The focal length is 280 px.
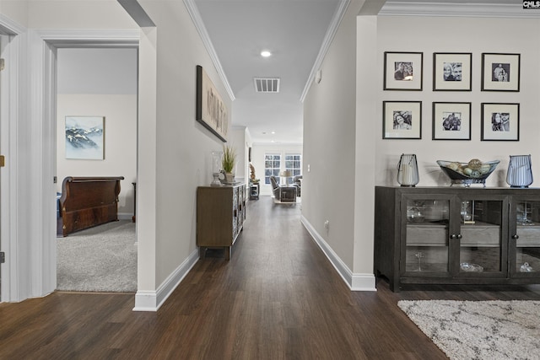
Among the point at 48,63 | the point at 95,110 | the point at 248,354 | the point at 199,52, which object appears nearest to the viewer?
the point at 248,354

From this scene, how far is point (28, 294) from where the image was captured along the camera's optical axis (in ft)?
6.60

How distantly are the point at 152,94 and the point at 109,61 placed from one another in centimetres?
293

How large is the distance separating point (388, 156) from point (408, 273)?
104cm

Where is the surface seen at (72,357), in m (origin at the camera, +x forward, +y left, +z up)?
(1.37, 0.98, -0.88)

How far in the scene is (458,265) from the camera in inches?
86.9

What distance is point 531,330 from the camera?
5.35 feet

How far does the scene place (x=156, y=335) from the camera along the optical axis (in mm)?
1556

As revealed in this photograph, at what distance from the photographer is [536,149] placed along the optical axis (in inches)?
103

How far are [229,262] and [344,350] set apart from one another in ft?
5.56

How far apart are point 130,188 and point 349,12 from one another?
5.04 m

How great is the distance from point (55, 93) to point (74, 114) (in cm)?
406

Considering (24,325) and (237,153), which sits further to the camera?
(237,153)

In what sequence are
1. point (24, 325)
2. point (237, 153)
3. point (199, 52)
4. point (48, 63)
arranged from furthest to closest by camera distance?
point (237, 153) > point (199, 52) > point (48, 63) > point (24, 325)

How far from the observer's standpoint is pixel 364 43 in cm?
226

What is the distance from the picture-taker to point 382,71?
8.48 feet

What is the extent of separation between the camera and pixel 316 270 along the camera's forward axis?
2.71m

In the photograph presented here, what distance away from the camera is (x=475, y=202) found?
7.41ft

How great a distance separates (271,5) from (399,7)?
119 cm

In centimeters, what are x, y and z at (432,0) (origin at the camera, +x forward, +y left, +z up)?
(249, -147, 162)

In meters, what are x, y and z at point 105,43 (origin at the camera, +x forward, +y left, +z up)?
(2.08, 1.24, 1.03)

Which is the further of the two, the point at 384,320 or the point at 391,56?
the point at 391,56
